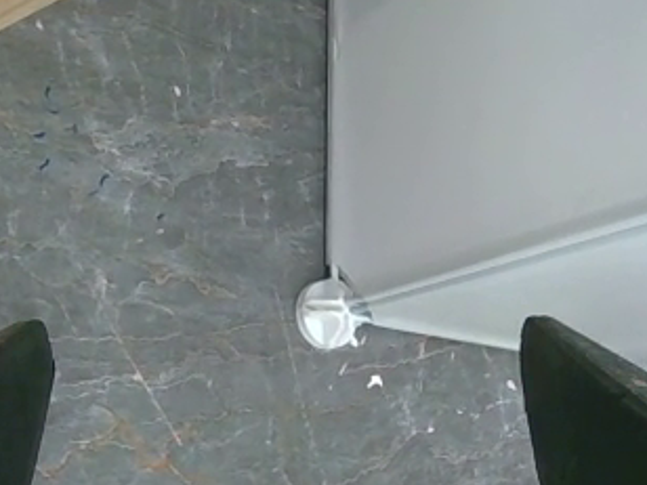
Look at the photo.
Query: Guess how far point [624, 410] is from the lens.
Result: around 9.9 centimetres
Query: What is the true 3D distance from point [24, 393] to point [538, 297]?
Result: around 28.8 centimetres
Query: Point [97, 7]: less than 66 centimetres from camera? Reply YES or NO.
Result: YES
